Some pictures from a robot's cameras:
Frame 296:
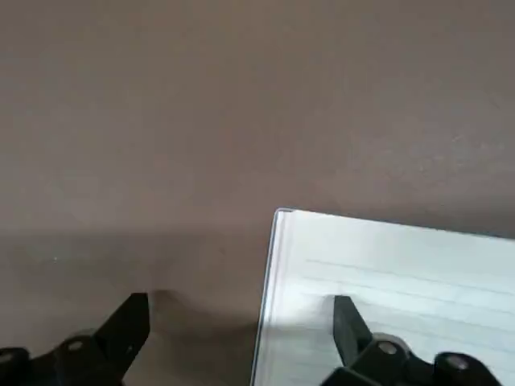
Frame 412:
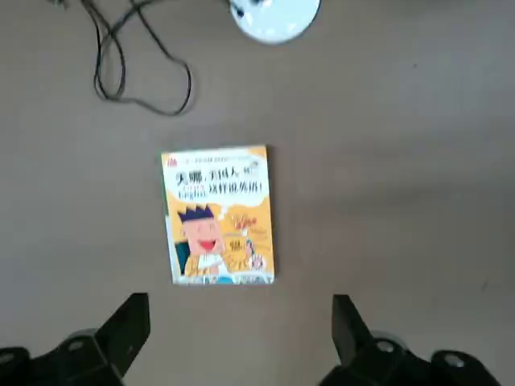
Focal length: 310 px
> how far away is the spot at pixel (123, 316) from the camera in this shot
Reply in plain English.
From where the picture was taken, the spot at pixel (123, 316) is about 11.7 cm away.
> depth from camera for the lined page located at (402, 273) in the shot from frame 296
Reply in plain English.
From the lens, the lined page located at (402, 273) in the shot from frame 296 is about 14.2 cm away.
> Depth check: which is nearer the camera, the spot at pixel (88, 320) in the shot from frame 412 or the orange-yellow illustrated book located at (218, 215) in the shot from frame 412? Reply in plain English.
Between the spot at pixel (88, 320) in the shot from frame 412 and the orange-yellow illustrated book located at (218, 215) in the shot from frame 412, the one closer to the camera is the orange-yellow illustrated book located at (218, 215) in the shot from frame 412.
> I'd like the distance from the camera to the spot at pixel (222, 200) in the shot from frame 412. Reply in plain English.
From the lens, the spot at pixel (222, 200) in the shot from frame 412 is about 52.2 cm away.
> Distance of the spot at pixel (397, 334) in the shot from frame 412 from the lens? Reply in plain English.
Looking through the camera, the spot at pixel (397, 334) in the shot from frame 412 is about 57.6 cm away.
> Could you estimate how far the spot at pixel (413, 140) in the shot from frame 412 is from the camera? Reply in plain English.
The spot at pixel (413, 140) in the shot from frame 412 appears at a camera distance of 50.5 cm.
